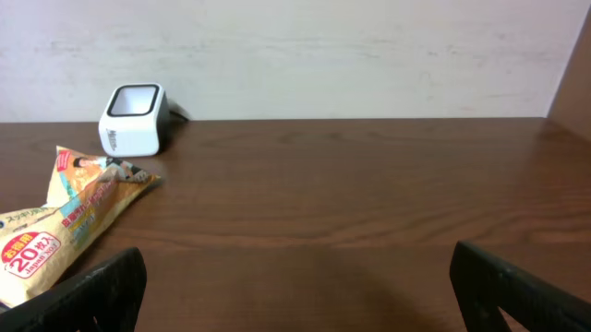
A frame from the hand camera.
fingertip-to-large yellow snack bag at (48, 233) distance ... 27.7 cm.
